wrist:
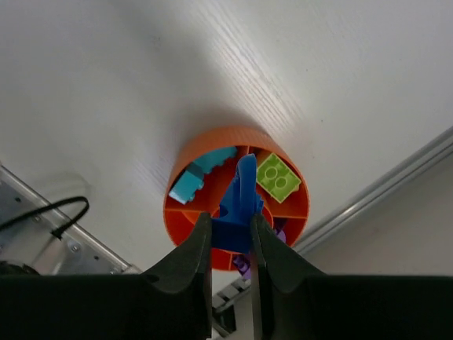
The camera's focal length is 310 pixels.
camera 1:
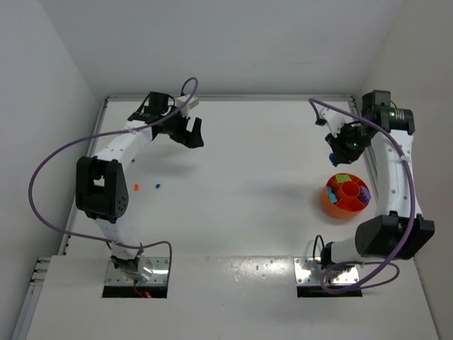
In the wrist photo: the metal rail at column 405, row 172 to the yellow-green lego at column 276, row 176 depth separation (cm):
11
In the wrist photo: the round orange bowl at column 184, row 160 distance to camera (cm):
30
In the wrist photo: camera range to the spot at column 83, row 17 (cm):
32
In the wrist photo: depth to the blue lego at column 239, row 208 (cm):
15
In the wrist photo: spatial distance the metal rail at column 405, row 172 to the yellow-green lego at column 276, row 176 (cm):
23
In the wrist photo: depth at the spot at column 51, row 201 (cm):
39
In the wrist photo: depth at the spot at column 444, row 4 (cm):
33
